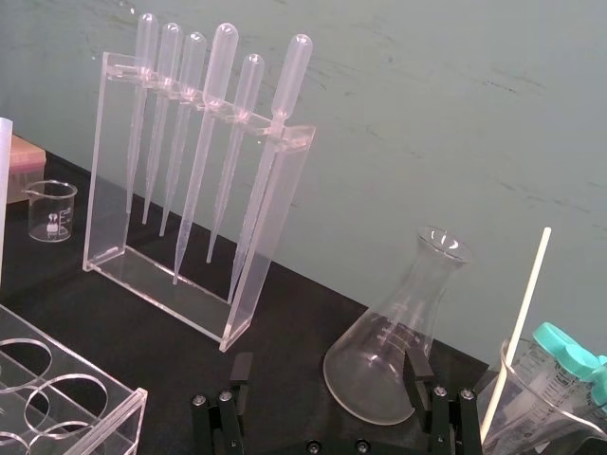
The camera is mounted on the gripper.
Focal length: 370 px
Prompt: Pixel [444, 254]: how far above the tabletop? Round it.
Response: 14 cm.

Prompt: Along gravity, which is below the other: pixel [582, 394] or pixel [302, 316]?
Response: Pixel [302, 316].

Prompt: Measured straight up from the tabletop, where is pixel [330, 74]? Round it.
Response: 21 cm.

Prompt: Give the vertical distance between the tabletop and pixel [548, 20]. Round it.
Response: 36 cm.

